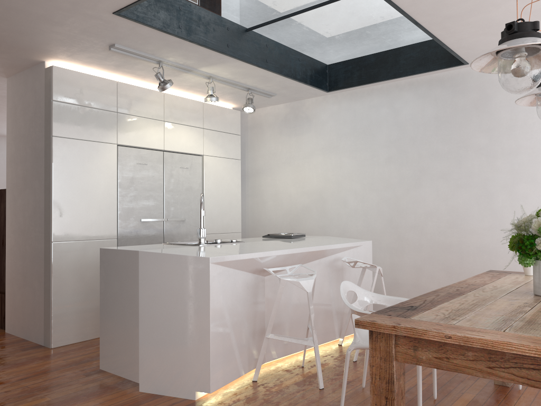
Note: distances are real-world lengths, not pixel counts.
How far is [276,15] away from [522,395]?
332 cm

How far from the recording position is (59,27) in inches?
134

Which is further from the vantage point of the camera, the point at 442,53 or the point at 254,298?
the point at 442,53

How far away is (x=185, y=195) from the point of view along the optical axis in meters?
5.21

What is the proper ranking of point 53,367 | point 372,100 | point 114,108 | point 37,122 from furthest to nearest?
point 372,100
point 114,108
point 37,122
point 53,367

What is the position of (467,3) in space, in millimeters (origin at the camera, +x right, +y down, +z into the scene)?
(1296, -1313, 3085)

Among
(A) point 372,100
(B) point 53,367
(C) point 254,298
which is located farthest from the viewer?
(A) point 372,100

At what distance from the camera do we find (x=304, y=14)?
3938 millimetres

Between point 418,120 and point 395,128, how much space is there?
25cm

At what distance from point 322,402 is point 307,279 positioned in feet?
2.51

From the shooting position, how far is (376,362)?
68.5 inches

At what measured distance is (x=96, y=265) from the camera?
14.3 feet

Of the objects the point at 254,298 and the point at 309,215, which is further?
the point at 309,215

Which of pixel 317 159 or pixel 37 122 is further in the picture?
pixel 317 159

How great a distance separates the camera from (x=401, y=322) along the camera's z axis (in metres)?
1.70

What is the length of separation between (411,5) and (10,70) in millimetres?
3622

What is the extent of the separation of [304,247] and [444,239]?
1680 mm

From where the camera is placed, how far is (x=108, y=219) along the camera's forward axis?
4449 millimetres

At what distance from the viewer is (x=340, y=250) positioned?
407 cm

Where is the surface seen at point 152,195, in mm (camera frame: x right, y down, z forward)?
(-1226, -80, 4863)

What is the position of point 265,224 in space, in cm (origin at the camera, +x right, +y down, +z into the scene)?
(-6, 28, 598)

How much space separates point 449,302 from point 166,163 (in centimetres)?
362

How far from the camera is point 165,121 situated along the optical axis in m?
5.01
